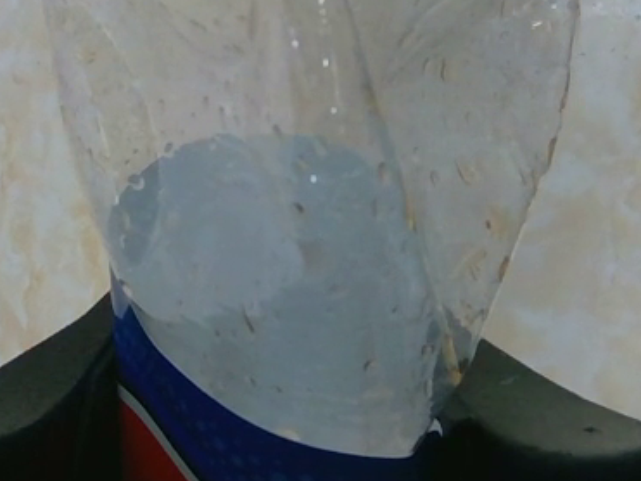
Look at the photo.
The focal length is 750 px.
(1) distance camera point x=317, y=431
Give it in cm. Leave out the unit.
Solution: 6.5
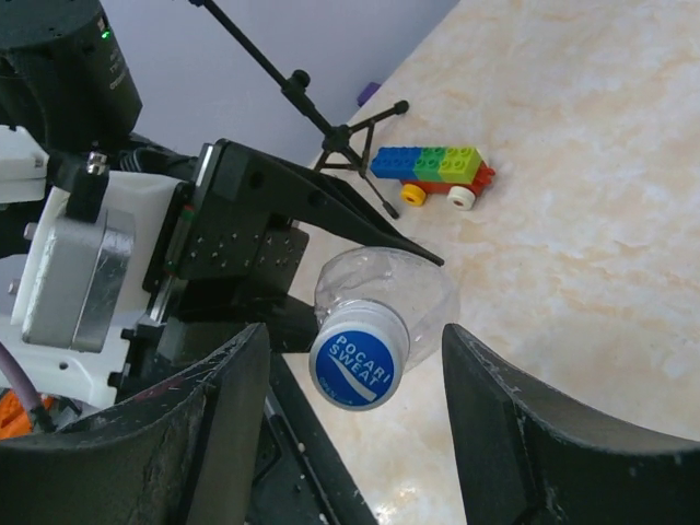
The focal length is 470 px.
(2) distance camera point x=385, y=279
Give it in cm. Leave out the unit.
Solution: 19.9
